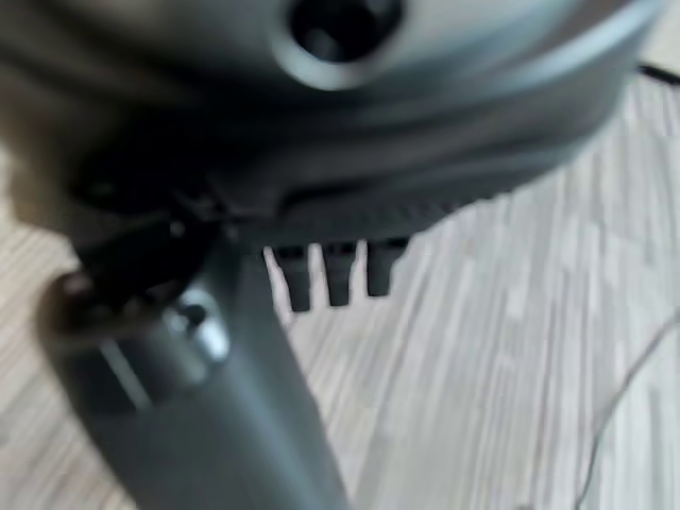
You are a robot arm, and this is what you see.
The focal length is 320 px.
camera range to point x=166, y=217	6 cm
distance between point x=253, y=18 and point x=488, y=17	3 cm
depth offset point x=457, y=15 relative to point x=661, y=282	-65 cm
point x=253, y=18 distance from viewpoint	4 cm
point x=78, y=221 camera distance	5 cm
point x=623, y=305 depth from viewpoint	66 cm
